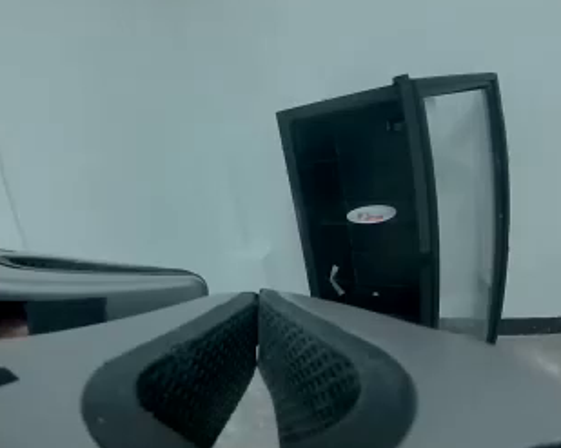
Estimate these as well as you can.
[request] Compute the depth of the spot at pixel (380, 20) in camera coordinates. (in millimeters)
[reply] Roughly 779 millimeters.
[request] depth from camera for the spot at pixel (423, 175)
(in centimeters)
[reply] The depth is 59.8 centimeters.
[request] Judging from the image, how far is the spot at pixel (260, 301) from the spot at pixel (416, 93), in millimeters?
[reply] Looks like 607 millimeters.
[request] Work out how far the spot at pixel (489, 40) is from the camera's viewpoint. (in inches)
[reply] Estimated at 25.4 inches.
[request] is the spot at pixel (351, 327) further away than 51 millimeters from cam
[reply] yep
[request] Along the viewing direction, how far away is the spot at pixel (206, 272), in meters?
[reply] The camera is 1.541 meters from the spot at pixel (206, 272).
